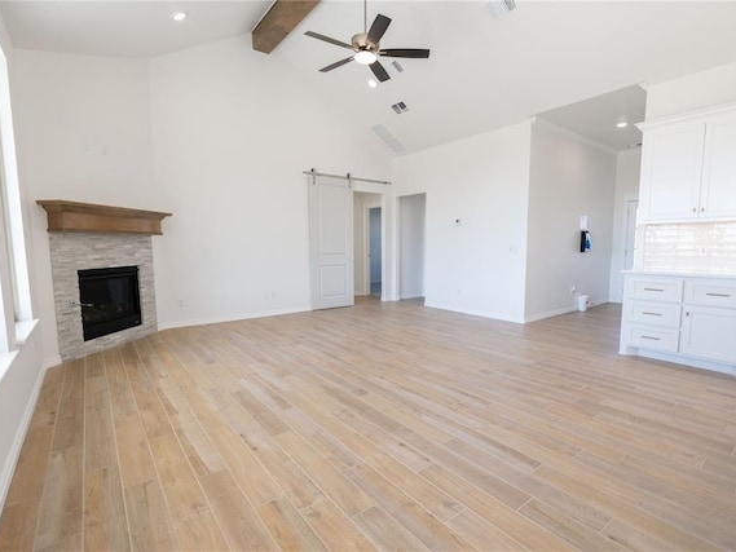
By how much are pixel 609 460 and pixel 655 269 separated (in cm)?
294

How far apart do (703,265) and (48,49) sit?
283 inches

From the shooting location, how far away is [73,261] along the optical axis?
402cm

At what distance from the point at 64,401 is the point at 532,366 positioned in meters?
4.03

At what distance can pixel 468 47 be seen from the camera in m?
4.36

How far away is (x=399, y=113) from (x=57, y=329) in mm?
5496

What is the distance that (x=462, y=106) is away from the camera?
538 centimetres

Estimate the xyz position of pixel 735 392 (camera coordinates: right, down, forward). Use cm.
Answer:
(303, 96, 284)

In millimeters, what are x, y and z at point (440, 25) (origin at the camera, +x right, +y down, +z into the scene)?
(869, -2978, 4269)

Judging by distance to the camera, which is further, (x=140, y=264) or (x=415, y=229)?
(x=415, y=229)

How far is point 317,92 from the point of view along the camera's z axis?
255 inches

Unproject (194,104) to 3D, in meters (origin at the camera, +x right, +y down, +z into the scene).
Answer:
(-2.48, -2.48, 5.37)

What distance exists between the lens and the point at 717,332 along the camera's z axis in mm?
3208

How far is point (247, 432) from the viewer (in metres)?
2.40

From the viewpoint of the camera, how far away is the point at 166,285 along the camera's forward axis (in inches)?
210

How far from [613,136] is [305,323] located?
5934mm

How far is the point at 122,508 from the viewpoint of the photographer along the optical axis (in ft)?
5.70

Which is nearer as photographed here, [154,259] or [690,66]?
[690,66]

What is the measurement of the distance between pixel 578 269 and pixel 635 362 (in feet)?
10.0

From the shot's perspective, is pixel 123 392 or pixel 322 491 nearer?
pixel 322 491

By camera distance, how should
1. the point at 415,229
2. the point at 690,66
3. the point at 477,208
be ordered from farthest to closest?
the point at 415,229, the point at 477,208, the point at 690,66

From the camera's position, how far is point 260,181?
6036 mm

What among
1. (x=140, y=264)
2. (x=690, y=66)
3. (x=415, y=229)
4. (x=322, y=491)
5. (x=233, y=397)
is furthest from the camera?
(x=415, y=229)
